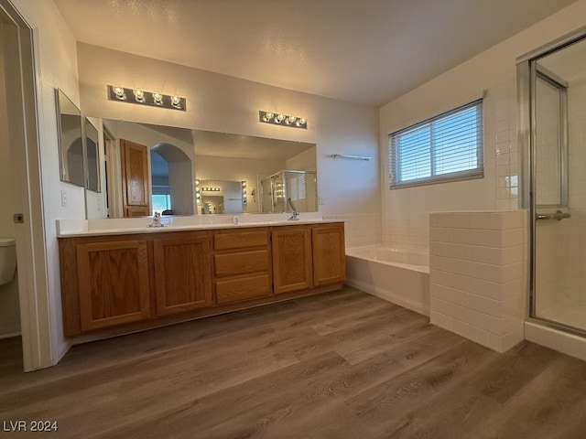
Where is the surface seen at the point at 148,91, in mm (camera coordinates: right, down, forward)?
(-1391, -1241, 2322)

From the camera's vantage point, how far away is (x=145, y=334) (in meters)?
1.89

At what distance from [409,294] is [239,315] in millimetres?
1553

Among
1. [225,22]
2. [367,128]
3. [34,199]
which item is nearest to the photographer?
[34,199]

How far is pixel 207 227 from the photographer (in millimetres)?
2066

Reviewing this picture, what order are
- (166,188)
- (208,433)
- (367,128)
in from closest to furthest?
(208,433) → (166,188) → (367,128)

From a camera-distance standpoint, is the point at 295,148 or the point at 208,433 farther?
the point at 295,148

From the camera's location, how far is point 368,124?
11.5 feet

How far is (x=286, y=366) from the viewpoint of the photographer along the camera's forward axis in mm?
1404

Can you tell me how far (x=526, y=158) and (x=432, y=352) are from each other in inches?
56.6

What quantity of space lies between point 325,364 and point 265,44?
2.56 m

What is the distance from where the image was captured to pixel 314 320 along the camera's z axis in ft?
6.56

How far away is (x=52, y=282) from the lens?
1.53 m

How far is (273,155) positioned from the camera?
291 cm

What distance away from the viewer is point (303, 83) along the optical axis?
284cm

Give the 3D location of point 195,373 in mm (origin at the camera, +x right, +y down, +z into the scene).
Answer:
(-556, 879, 1372)

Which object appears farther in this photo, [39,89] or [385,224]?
[385,224]

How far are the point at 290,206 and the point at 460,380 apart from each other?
2211mm

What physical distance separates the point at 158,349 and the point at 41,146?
1.48m

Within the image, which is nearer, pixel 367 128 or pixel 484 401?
pixel 484 401

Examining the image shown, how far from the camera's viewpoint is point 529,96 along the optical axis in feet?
5.30

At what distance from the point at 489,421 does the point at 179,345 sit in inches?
69.5

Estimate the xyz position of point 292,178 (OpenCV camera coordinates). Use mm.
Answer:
(-6, -513, 3029)
